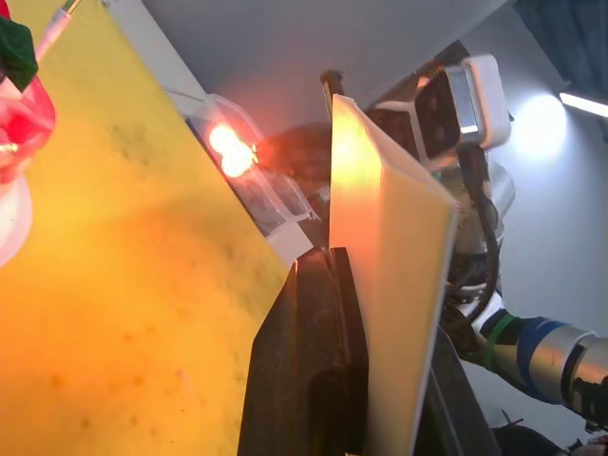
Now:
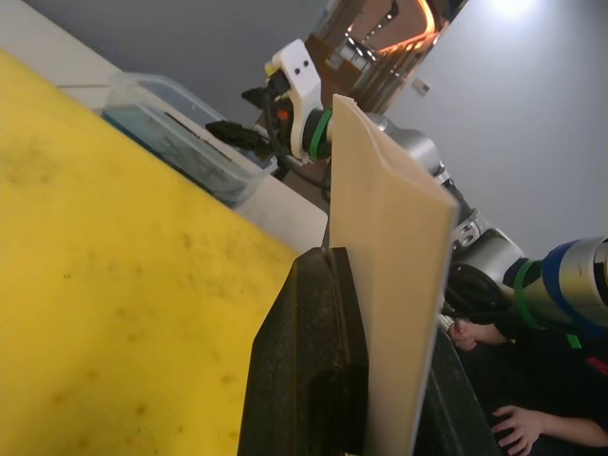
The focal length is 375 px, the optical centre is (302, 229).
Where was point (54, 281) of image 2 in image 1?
[138, 247]
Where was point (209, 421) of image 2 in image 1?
[222, 407]
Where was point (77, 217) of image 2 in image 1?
[160, 201]
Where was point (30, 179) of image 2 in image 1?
[135, 158]
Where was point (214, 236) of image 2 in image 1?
[249, 256]
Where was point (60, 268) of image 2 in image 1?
[143, 238]
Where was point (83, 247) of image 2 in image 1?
[160, 228]
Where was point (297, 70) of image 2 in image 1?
hidden
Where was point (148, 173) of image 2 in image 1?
[212, 184]
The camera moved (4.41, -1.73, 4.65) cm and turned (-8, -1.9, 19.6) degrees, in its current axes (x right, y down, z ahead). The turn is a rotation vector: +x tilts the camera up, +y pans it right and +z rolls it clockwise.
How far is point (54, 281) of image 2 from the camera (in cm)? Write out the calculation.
Same point in image 1: (138, 247)
Lens distortion: small
With the camera's turn undone = (138, 247) rotated by (8, 1.9, -19.6) degrees = (160, 247)
Disparity in x = 160 - 54 = 106 px
Pixels from centre = 160 - 302 = -142 px
Depth = (focal length * move right - pixels from centre * move ahead) / disparity = (375 * 4.41 - (-142) * 4.65) / 106 = (1653.75 - (-660.3)) / 106 = 2314.05 / 106 = 21.8 cm
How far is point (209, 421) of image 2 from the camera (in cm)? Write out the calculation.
Same point in image 1: (222, 407)
Lens distortion: small
With the camera's turn undone = (222, 407) rotated by (8, 1.9, -19.6) degrees = (291, 360)
Disparity in x = 291 - 209 = 82 px
Pixels from centre = 291 - 302 = -11 px
Depth = (focal length * move right - pixels from centre * move ahead) / disparity = (375 * 4.41 - (-11) * 4.65) / 82 = (1653.75 - (-51.15)) / 82 = 1704.9 / 82 = 20.8 cm
